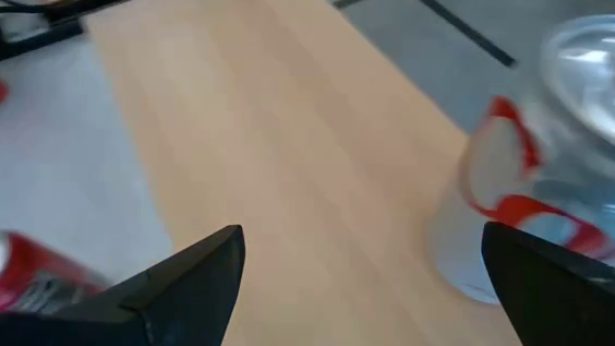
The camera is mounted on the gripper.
Checking alignment with the red can at pixel 34,282: does the arm go left or right?
Answer:
Should be left.
How far must the end effector move forward until its tips are level with the red can at pixel 34,282 (centimeters)?
Answer:
10.3 centimeters ahead.
For pointing straight at the red can at pixel 34,282, is the needed shift up or down in the camera frame?
Answer:
Move the hand down.
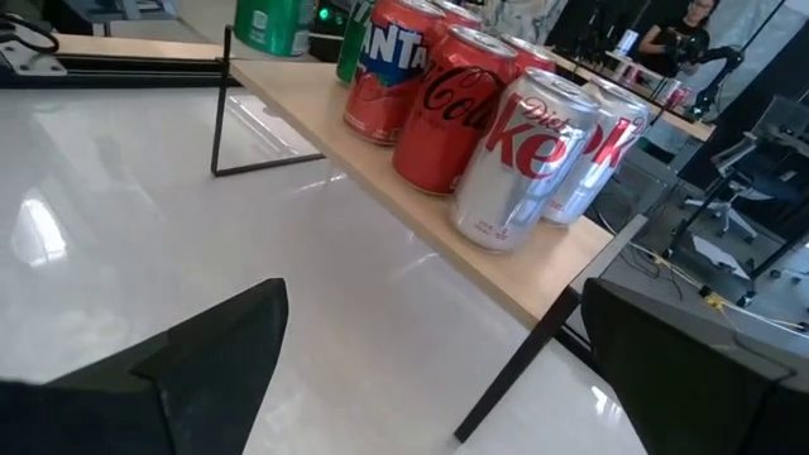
Checking alignment with the green can at pixel 271,27: does the arm go left or right?
Answer:
Should be left.
How far must the end effector move forward until its tips are level with the red soda can at pixel 392,63 (centimeters)?
Answer:
26.7 centimeters ahead.
For pointing straight at the green can at pixel 271,27, is the needed shift up or down in the camera frame?
Answer:
Move the hand up.
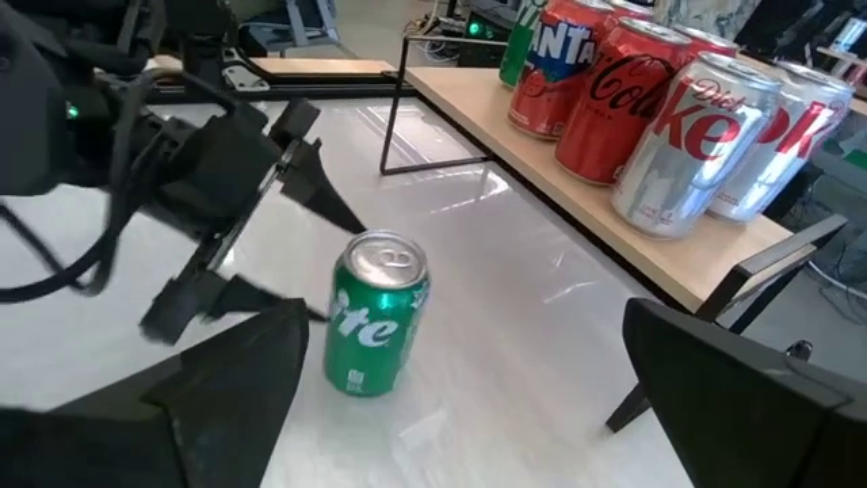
Checking alignment with the red soda can at pixel 561,54: does the arm go left or right?
Answer:
Should be right.
How far must the end effector move forward until its tips are level with the red soda can at pixel 561,54 (centimeters)?
Answer:
31.8 centimeters ahead.
For pointing straight at the red soda can at pixel 561,54, is the needed shift up or down in the camera frame?
Answer:
Move the hand up.
